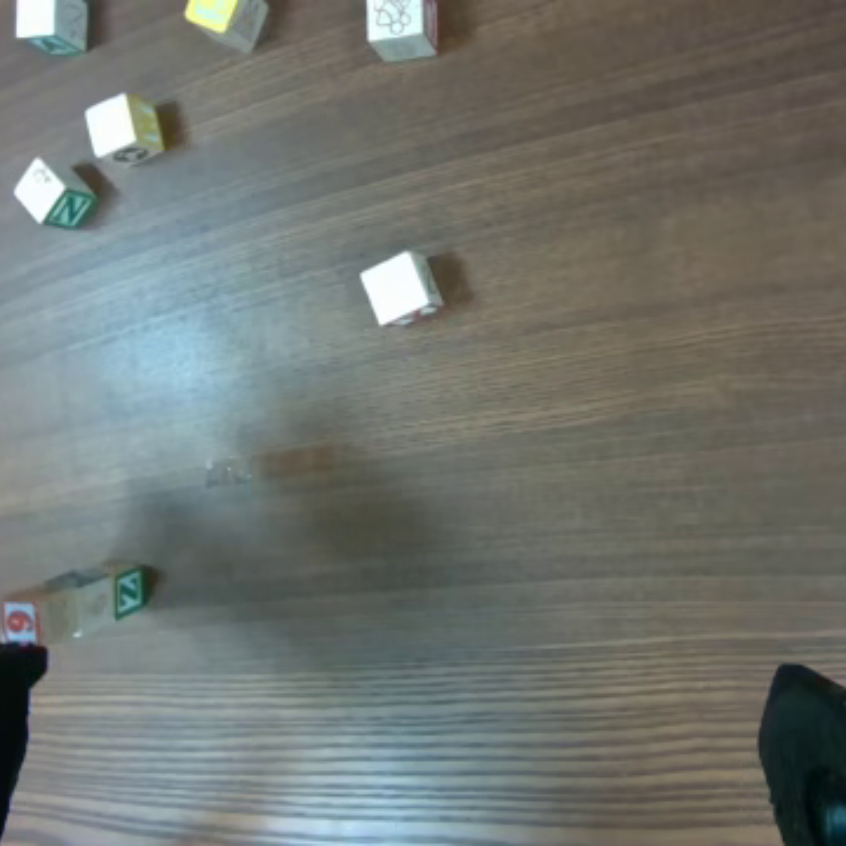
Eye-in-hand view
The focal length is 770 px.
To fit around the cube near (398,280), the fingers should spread 3.4 centimeters.
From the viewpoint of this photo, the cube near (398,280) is 40.4 centimeters away.
